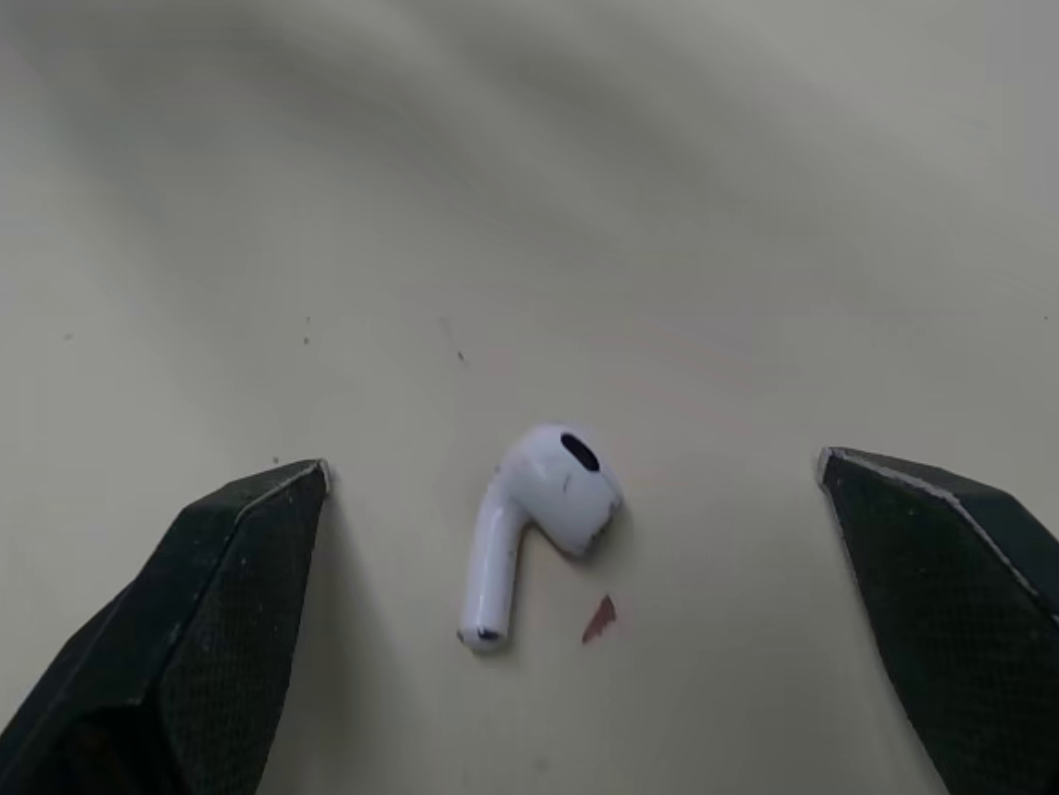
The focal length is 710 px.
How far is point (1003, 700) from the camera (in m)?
0.065
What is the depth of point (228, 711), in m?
0.067
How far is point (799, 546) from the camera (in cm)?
9.9
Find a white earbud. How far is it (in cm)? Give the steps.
Position in the image: (550, 482)
Edges: (468, 588), (593, 452)
Size in the image = sqrt((593 - 468)^2 + (588 - 452)^2) = 185 px
Physical size: about 2.6 cm
Depth = focal length * physical size / size in the image = 710 * 2.6 / 185 = 10.0 cm
